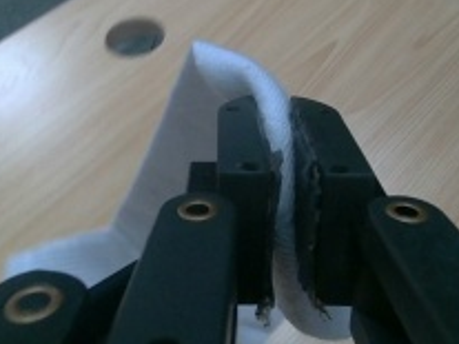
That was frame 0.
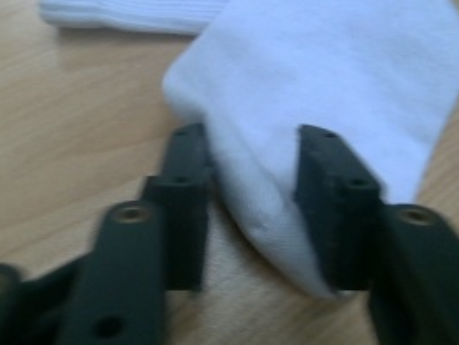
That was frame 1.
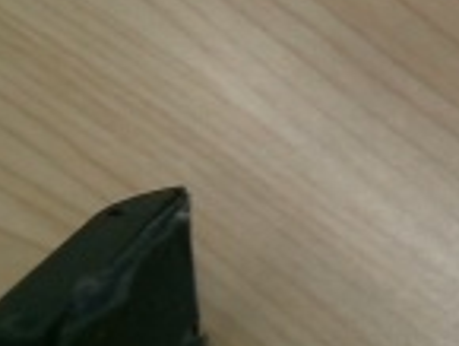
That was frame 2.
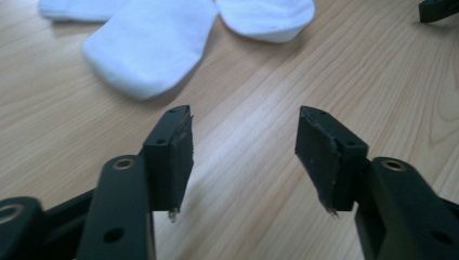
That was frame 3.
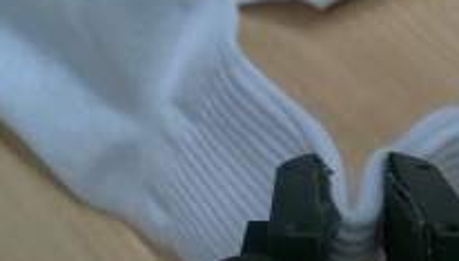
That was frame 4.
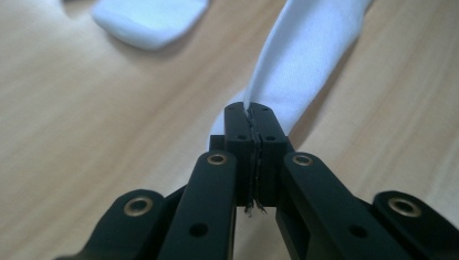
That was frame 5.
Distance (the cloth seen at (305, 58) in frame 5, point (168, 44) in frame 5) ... 10.1 centimeters
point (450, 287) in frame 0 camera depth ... 6.2 centimeters
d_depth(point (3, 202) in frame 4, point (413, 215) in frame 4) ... 11.7 centimeters
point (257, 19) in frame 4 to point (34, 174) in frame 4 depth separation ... 3.1 centimeters
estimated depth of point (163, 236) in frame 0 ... 7.2 centimeters
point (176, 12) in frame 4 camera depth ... 17.0 centimeters
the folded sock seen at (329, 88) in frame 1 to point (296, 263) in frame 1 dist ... 5.5 centimeters
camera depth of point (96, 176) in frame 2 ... 12.6 centimeters
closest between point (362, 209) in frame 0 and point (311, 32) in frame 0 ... point (362, 209) in frame 0
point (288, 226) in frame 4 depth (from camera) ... 7.6 centimeters
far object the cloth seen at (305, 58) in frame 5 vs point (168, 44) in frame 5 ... point (168, 44) in frame 5
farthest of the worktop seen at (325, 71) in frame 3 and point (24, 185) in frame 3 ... the worktop seen at (325, 71) in frame 3
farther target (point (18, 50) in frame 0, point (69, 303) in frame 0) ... point (18, 50) in frame 0
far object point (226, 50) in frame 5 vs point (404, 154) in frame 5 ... point (226, 50) in frame 5
